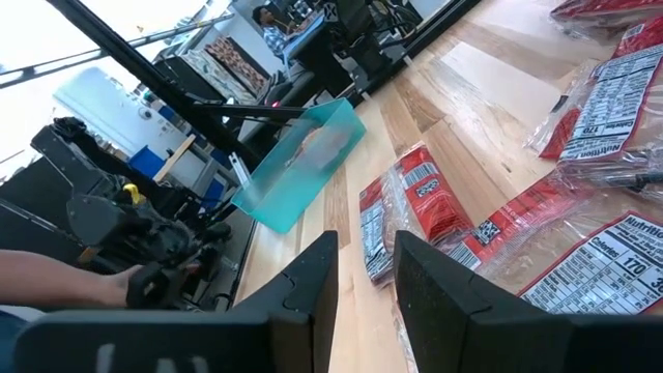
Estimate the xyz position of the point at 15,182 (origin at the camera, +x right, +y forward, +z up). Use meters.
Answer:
(-2.294, 2.376, 0.044)

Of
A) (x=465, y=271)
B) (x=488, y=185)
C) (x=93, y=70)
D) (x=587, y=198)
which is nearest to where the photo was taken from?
(x=465, y=271)

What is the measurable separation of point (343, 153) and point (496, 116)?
0.27 metres

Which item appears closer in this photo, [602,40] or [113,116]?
[602,40]

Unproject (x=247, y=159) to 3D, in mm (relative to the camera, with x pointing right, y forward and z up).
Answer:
(-212, 804, 71)

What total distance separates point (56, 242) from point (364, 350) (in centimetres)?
288.8

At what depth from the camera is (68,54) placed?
3308mm

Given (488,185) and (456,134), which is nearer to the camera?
(488,185)

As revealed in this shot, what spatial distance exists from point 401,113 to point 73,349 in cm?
54.3

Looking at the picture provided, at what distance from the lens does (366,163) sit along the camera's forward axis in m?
0.51

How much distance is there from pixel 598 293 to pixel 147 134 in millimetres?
4088

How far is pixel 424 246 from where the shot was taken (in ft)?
0.30

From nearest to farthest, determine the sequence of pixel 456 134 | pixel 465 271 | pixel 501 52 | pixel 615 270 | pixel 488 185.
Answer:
pixel 465 271, pixel 615 270, pixel 488 185, pixel 456 134, pixel 501 52

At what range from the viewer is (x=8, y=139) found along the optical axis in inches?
117.92

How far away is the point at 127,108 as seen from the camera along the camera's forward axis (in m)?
3.53

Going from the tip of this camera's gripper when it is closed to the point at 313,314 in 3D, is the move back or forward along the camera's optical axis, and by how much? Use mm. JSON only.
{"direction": "back", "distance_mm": 50}

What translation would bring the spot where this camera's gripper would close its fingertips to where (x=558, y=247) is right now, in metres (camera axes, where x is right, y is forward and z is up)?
(0.120, 0.086, -0.016)

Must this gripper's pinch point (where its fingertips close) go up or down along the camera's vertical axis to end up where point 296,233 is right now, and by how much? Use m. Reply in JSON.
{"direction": "down", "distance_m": 0.050}

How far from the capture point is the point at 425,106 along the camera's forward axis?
1.636 feet

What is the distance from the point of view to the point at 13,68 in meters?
2.99

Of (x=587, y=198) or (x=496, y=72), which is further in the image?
(x=496, y=72)

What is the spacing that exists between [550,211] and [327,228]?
294 mm

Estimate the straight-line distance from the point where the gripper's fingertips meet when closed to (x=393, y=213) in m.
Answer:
0.24

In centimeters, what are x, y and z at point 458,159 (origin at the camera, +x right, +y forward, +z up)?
(13.1, 35.9, 3.2)

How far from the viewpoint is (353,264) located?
366 millimetres

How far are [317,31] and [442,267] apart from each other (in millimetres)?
1104

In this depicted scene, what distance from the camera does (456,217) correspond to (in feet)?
0.94
